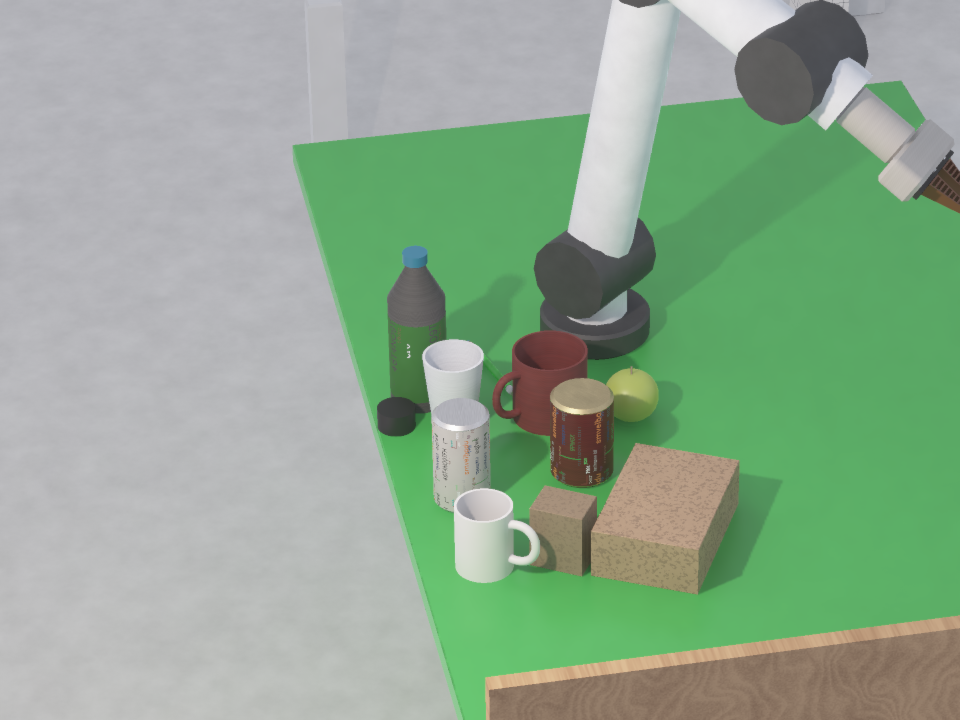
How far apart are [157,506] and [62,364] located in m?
0.440

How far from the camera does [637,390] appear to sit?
13.349 feet

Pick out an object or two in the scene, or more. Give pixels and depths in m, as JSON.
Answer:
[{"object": "mug", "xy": [540, 376], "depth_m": 4.039}, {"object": "bottle", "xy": [414, 326], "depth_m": 4.061}]

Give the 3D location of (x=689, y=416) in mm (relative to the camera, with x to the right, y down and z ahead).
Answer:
(252, 68, 4114)

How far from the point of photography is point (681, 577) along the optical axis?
12.488ft

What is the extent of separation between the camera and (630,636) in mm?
3751

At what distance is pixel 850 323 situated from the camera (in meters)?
4.284

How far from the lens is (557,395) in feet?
12.981

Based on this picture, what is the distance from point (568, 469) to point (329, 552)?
1.133 meters

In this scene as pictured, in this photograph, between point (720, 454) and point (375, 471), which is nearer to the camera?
point (720, 454)

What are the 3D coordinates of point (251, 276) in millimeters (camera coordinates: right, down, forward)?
(-382, -139, 5714)

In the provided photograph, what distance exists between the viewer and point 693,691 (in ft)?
11.145

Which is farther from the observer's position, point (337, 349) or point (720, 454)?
point (337, 349)

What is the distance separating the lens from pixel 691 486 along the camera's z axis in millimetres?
3881

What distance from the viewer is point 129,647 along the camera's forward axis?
4.865 meters

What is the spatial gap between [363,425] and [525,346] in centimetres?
125.6

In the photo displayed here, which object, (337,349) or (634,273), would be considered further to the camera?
(337,349)

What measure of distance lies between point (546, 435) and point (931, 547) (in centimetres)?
49.3
